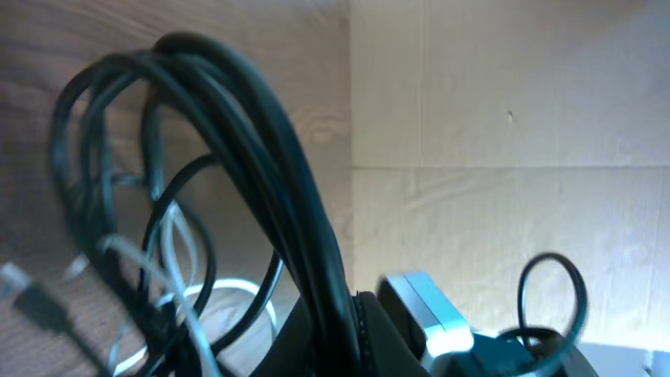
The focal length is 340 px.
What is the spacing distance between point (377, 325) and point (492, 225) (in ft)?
2.69

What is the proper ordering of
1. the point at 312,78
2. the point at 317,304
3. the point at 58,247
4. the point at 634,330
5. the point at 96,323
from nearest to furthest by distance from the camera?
1. the point at 317,304
2. the point at 58,247
3. the point at 96,323
4. the point at 312,78
5. the point at 634,330

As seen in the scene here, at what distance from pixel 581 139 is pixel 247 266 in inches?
29.31

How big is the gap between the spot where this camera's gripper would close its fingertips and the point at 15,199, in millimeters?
188

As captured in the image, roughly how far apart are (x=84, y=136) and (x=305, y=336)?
0.683ft

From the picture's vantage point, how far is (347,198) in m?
0.83

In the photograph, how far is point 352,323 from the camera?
7.1cm

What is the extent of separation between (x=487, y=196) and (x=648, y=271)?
0.37 m

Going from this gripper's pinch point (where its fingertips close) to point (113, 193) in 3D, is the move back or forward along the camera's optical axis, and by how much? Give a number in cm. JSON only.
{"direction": "forward", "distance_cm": 12.4}

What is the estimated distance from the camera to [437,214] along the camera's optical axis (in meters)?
0.83

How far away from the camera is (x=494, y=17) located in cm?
74.1

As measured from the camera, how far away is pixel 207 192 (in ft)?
1.01

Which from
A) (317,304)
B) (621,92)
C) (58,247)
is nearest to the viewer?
(317,304)

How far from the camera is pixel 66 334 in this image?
0.20 meters

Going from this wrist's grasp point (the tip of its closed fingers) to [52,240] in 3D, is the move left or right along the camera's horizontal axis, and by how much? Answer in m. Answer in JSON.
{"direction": "left", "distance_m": 0.163}

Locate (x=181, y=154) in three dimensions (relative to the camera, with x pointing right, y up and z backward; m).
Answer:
(-0.128, 0.029, -0.277)

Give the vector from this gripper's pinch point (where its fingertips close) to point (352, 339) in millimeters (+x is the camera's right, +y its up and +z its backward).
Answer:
(4, 3, 26)

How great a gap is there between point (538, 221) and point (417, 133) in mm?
344

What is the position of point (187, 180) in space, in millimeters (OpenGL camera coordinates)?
(-123, 7, -278)

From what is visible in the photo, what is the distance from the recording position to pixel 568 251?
76.7 cm

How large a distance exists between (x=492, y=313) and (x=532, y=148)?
0.41 metres

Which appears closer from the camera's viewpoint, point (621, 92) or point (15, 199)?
point (15, 199)

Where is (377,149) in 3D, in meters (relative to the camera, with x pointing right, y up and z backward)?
(0.100, 0.100, -0.852)

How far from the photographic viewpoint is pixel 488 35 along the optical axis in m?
0.75

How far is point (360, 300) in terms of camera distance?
0.269ft

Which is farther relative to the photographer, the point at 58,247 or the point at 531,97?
the point at 531,97

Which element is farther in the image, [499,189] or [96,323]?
[499,189]
